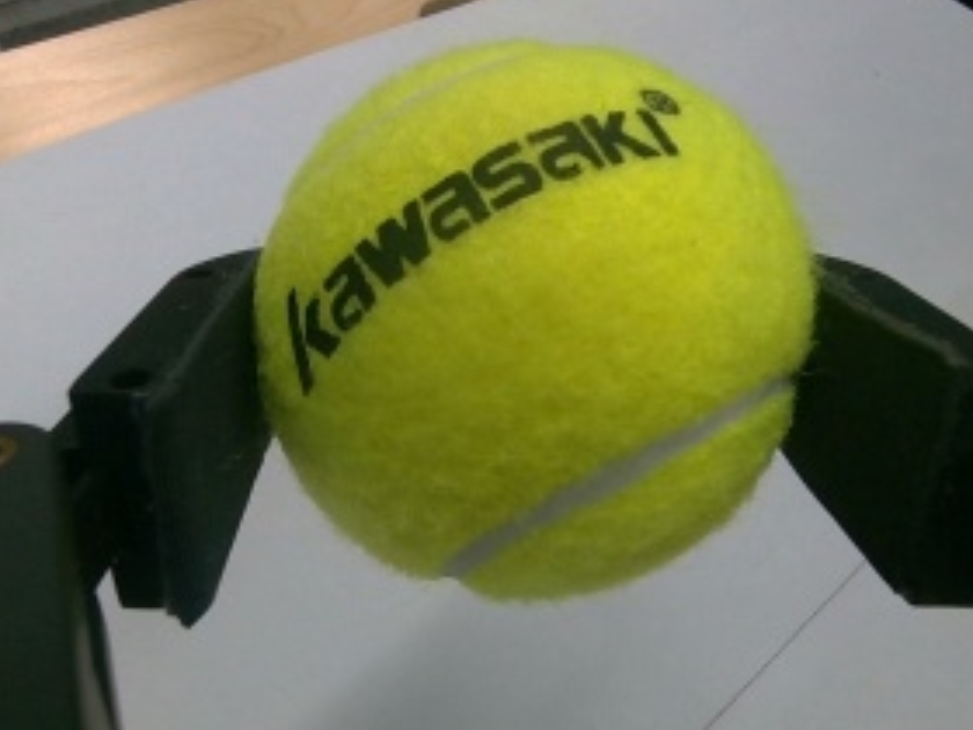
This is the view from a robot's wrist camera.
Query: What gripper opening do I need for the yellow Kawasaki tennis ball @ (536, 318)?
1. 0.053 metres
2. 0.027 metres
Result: 1
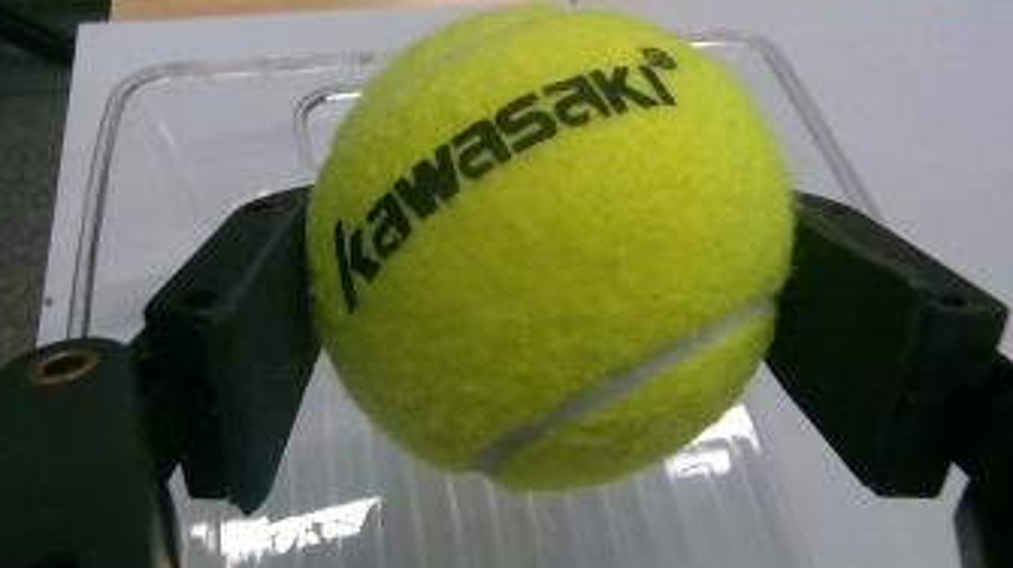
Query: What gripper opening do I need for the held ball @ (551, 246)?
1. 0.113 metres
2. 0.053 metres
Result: 2
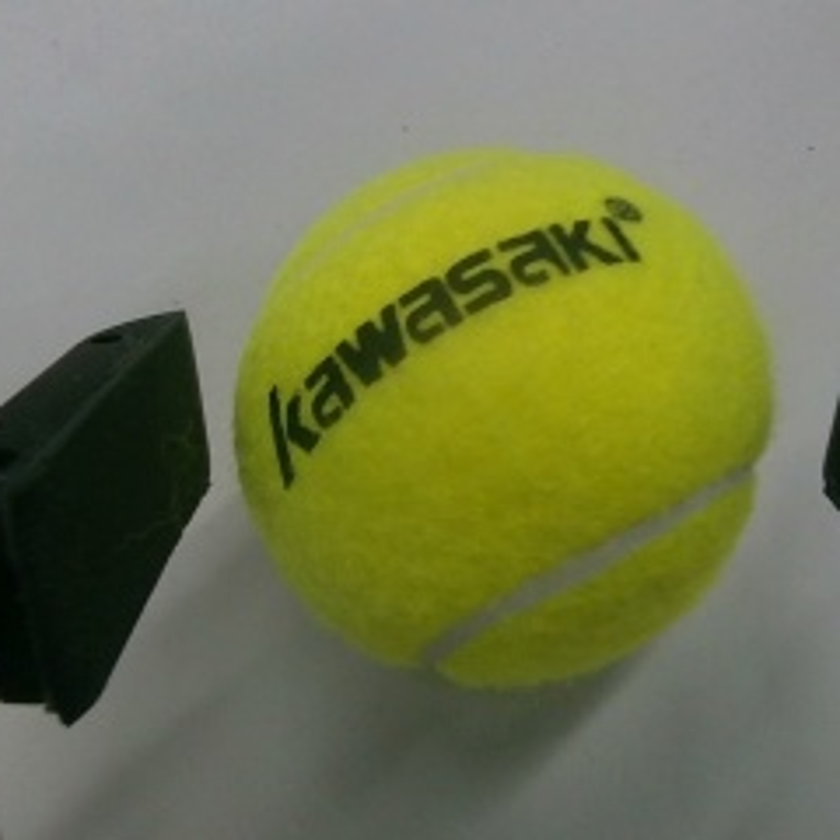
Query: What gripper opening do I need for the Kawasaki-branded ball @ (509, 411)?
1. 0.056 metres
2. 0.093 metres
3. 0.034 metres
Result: 1
